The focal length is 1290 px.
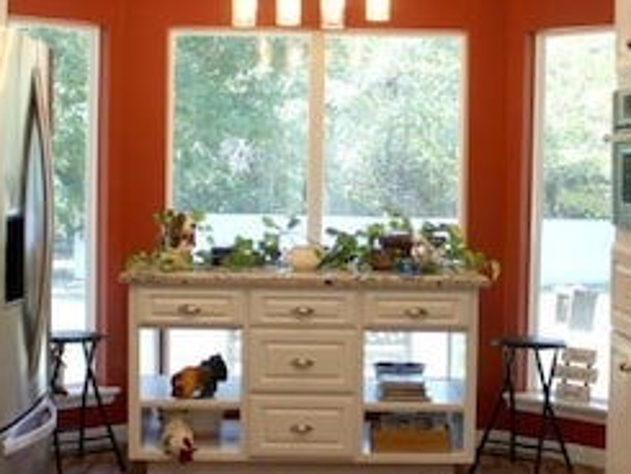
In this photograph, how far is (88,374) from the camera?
593 centimetres

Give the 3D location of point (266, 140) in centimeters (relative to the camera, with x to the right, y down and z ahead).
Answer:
(-25, -49, 647)

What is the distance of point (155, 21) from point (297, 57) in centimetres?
73

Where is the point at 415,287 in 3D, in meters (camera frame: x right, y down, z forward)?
(0.45, 0.22, 5.71)

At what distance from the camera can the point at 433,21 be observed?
21.0ft

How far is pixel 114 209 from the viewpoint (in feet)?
20.7

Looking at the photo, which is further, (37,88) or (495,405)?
(495,405)

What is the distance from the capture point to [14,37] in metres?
3.71

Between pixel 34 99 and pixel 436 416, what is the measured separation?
269 centimetres

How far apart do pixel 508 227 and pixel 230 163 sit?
4.68 ft

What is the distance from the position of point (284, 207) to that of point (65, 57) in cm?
130

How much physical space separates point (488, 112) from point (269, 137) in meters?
1.10

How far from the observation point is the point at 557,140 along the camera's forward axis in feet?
20.8

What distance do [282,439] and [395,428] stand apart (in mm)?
509

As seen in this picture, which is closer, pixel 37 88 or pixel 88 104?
pixel 37 88

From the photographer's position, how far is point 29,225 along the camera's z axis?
387cm

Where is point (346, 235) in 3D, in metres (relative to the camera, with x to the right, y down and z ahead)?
(0.14, -0.01, 5.92)

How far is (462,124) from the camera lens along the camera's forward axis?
21.1ft

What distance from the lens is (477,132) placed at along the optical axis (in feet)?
21.0

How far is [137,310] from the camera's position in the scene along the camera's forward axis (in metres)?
5.67

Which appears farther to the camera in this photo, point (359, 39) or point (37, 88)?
point (359, 39)
